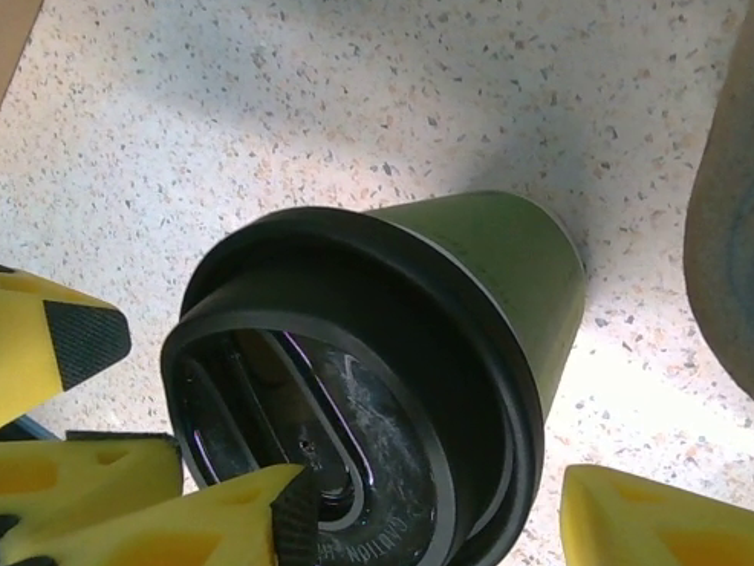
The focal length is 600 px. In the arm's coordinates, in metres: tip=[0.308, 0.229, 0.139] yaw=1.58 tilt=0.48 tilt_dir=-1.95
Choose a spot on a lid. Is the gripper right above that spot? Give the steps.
Lid: at (355, 433)
Spot straight below the gripper: (450, 472)
Error right in the picture ≈ -0.020 m
Error up in the picture ≈ 0.001 m
Picture right, in the arm's axes = (cos(yaw), sin(yaw)) = (cos(1.58), sin(1.58)) = (-0.009, 1.000)
Picture up, in the arm's axes = (-sin(yaw), cos(yaw)) = (-1.000, -0.009)
Move = error right * picture right + error up * picture up = -0.020 * (-0.009, 1.000) + 0.001 * (-1.000, -0.009) = (-0.001, -0.020) m
Goal = tip + move = (0.308, 0.229) + (-0.001, -0.020) = (0.307, 0.209) m
Length of the move = sqrt((-0.001)^2 + (-0.020)^2) = 0.02002 m
Lined up (within 0.02 m)? 0.02002 >= 0.02, so no
